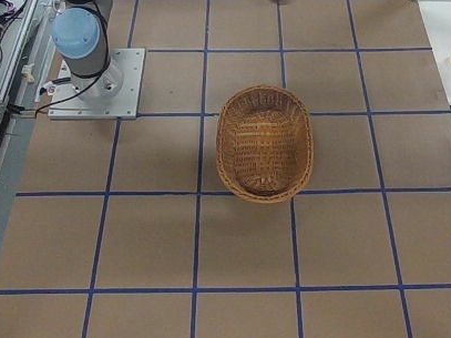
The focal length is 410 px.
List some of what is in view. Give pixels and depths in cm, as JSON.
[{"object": "woven wicker basket", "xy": [265, 147], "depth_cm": 110.6}]
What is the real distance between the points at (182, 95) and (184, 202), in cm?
33.4
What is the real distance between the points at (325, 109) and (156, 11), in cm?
66.2
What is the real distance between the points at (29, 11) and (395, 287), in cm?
230.8
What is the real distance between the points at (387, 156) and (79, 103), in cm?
88.3
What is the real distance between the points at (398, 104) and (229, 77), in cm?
50.5
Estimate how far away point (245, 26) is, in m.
1.356
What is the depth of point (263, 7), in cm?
140.2
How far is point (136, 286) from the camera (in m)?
0.952
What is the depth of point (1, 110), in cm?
199.1
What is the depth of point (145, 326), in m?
0.910
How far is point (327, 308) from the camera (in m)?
0.926
